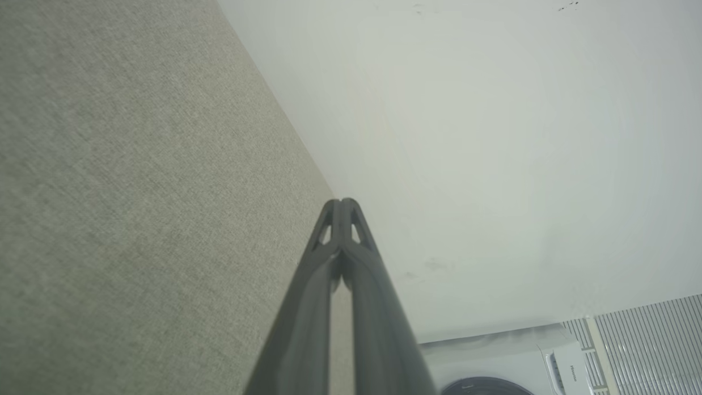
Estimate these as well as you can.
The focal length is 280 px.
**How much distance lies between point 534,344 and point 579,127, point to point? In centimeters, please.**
~84.8 centimeters

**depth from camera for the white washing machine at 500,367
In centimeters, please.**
~101.7 centimeters

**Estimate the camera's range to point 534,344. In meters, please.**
~1.035 meters

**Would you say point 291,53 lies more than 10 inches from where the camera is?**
Yes

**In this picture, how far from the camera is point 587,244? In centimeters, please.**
~81.0 centimeters

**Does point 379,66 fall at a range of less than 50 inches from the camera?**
Yes

